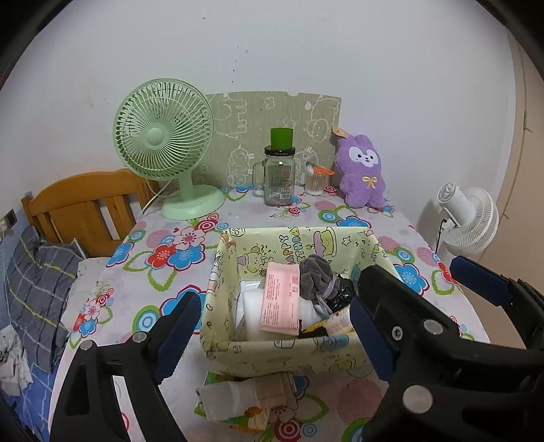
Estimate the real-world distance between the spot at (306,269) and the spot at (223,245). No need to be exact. Roughly 10 cm
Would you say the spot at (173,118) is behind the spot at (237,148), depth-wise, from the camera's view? No
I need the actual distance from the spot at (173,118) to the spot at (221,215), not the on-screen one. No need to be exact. Roughly 25 cm
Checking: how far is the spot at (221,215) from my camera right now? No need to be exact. Roughly 49 cm
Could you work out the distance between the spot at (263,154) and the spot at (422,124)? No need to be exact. Roughly 58 cm
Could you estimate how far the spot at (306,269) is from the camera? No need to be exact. Roughly 25 cm
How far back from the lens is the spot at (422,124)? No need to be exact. Roughly 51 cm
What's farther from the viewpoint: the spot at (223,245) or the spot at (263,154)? The spot at (263,154)
